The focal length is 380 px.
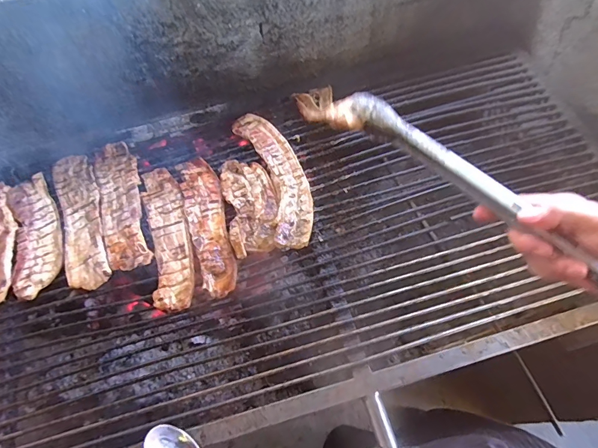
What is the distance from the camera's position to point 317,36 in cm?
70.3

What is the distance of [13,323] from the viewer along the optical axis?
22.93 inches

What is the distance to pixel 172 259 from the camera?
0.60 meters

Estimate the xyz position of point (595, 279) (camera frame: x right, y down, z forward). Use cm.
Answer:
(28.4, 5.3, 36.3)

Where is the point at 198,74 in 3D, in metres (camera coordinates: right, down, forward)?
(-0.186, -0.276, 0.700)

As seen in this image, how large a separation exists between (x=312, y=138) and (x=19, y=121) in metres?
0.53

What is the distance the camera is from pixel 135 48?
62.3cm

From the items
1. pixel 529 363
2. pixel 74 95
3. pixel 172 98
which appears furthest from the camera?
pixel 529 363

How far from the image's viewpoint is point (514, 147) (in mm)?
742

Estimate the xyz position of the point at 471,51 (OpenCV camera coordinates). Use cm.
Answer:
(36.2, -36.1, 79.5)

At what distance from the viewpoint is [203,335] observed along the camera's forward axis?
654mm

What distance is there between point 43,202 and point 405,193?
2.060ft

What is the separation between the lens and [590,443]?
120.5 cm

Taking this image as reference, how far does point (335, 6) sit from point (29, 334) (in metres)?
0.74

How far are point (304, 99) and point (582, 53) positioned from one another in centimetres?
49.7

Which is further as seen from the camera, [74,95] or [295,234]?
[74,95]

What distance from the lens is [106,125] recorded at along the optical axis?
744 millimetres

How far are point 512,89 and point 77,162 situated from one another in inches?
33.45

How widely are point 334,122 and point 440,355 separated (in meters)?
0.35

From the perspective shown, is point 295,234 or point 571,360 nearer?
point 295,234

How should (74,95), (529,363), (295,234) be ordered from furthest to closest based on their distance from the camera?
(529,363) > (74,95) > (295,234)

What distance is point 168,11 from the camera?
587 millimetres
